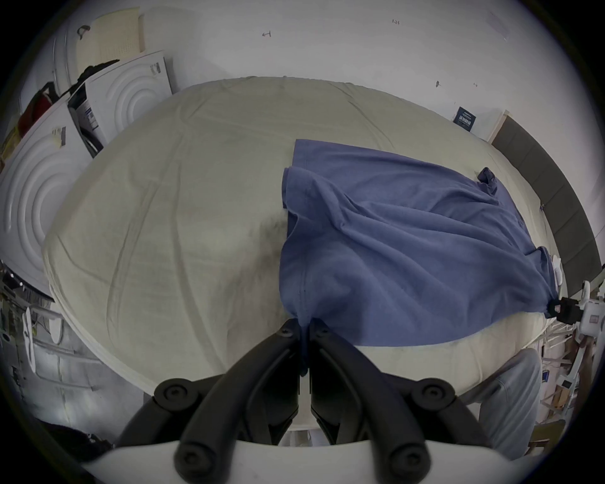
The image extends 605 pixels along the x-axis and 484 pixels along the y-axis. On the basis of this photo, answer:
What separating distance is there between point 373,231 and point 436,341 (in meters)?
0.14

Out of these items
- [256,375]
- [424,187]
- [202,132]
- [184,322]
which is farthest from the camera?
[202,132]

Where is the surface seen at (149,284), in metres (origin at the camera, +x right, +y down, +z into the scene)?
(-0.159, 0.043, 0.138)

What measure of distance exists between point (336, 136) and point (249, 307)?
0.30 metres

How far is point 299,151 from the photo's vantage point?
244mm

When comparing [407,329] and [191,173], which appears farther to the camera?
[191,173]

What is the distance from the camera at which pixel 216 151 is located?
0.24m

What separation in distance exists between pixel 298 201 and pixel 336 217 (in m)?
0.04

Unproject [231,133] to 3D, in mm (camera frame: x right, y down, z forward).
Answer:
(-128, -198, 270)

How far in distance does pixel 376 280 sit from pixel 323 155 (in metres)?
0.20

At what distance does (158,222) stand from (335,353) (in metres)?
0.23

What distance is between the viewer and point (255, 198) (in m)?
0.20

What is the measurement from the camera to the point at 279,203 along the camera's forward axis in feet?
0.64

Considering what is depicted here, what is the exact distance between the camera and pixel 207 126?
28.8cm

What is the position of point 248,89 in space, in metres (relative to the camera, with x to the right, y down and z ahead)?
(-0.184, -0.521, 0.447)

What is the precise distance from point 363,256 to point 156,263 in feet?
0.71

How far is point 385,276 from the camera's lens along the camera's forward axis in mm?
164

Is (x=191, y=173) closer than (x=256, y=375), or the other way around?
(x=256, y=375)

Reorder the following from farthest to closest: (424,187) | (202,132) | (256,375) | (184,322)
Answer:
(202,132) → (424,187) → (184,322) → (256,375)

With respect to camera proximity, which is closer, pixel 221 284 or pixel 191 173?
pixel 221 284

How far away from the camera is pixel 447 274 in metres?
0.17

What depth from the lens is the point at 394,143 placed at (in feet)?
0.96

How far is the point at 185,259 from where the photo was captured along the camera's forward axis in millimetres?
155
